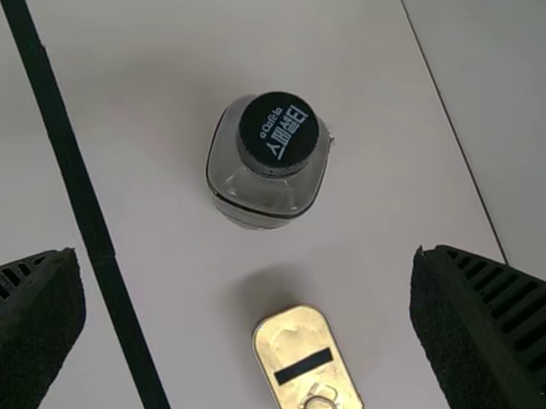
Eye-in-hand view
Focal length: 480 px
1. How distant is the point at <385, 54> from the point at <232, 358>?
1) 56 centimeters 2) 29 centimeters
2
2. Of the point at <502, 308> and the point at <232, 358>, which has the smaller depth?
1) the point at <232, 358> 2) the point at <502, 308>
2
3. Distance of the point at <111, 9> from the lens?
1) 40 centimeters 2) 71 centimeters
1
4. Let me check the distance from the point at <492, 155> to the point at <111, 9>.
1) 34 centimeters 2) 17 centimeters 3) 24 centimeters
1
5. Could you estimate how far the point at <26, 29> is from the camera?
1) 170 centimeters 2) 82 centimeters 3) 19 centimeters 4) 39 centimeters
4
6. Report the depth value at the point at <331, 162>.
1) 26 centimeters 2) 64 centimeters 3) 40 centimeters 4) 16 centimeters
3
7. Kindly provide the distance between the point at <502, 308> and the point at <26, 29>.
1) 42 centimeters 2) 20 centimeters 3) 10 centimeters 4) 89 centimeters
1
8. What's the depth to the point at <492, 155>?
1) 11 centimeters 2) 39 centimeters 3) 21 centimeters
2
